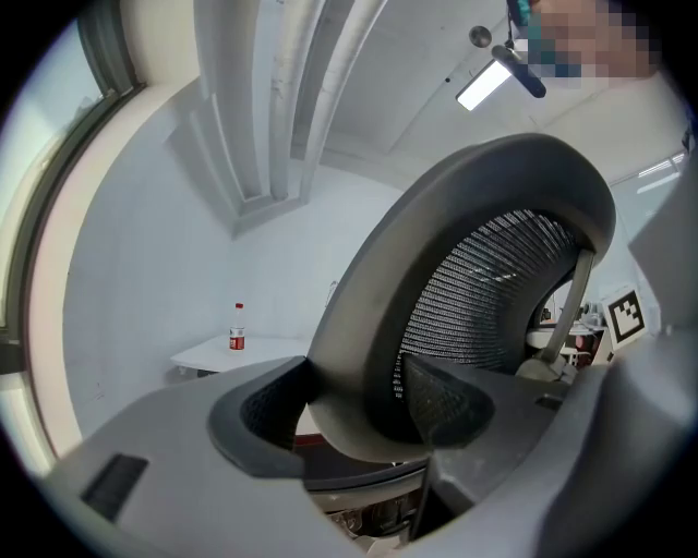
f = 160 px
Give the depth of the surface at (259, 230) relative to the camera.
1.153 metres
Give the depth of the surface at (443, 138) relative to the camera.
1.757 metres
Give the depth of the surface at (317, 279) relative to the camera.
1.243 metres
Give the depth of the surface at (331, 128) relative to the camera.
1.663 metres
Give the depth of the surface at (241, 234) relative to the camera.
1.100 metres
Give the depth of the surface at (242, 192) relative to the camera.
1.088 metres
